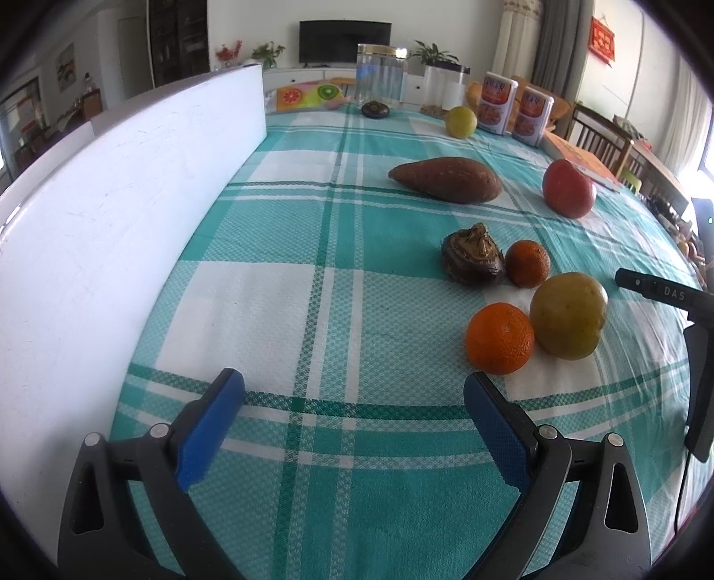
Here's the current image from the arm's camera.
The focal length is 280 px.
Seen from the camera, pixel (348,220) lies at a depth of 187 millimetres.
The picture puts pixel (392,445) at a depth of 100 millimetres.
Checking pixel (377,344) against pixel (342,265), the one with less depth is pixel (377,344).
